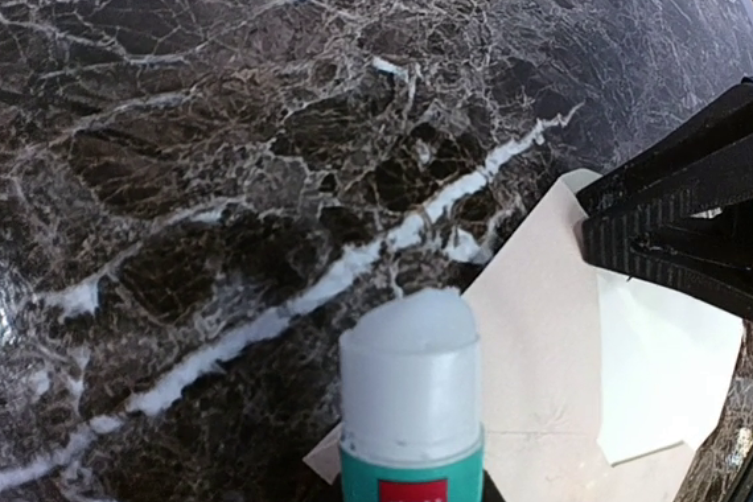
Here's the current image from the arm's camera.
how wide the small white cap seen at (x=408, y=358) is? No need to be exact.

2 cm.

